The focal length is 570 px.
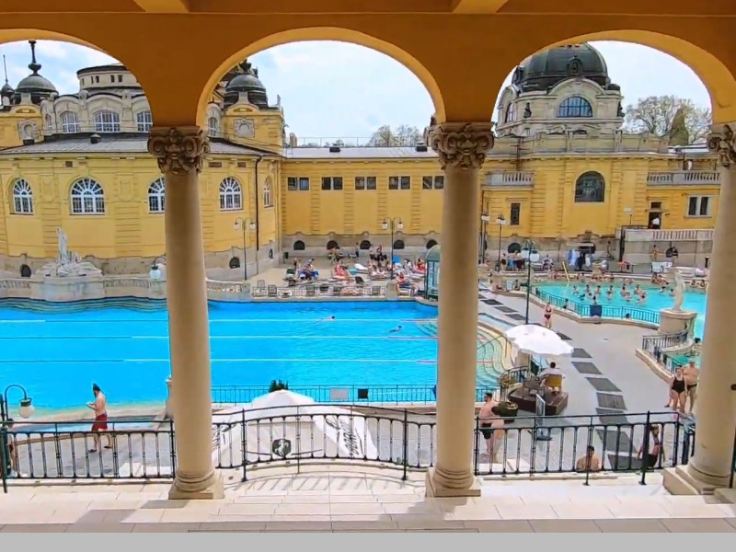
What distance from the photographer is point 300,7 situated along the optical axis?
16.6 feet

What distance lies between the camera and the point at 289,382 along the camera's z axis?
54.3 ft

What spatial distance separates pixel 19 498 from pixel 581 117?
1579 inches

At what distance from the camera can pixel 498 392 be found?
563 inches

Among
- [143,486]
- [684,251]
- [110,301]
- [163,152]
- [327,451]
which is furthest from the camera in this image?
[684,251]

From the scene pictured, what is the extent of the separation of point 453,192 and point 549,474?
4259 millimetres

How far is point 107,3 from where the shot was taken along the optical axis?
485 cm

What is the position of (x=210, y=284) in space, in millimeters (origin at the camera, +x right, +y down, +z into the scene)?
(-7117, 394, 25117)

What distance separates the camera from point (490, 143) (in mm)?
5446

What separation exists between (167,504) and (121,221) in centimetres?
2597

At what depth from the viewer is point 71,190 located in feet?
91.7

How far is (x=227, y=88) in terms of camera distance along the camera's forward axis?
38501 millimetres

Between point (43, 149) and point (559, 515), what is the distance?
30351mm

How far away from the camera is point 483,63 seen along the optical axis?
5285mm

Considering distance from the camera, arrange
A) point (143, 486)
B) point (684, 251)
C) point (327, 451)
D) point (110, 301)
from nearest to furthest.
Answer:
point (143, 486)
point (327, 451)
point (110, 301)
point (684, 251)

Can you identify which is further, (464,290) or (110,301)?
(110,301)

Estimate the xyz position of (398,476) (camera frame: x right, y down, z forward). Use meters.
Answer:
(0.41, 2.78, 7.97)

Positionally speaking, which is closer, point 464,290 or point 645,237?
point 464,290

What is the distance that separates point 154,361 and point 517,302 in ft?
50.0

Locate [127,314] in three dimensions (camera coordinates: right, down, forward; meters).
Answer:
(-10.04, 1.59, 23.01)

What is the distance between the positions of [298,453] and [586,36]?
6.18 metres

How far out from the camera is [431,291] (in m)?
25.0

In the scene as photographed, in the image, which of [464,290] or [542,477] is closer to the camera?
[464,290]
